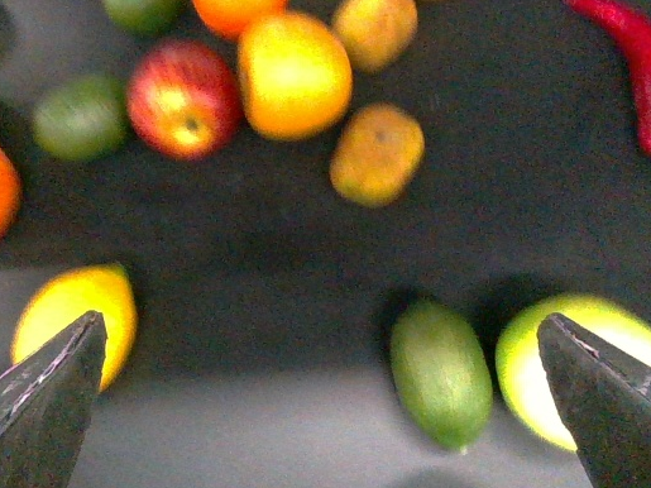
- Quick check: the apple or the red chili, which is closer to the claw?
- the apple
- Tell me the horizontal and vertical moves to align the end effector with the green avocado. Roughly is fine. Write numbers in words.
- seven centimetres right, then twelve centimetres down
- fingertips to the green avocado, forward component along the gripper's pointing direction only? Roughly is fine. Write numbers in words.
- ten centimetres
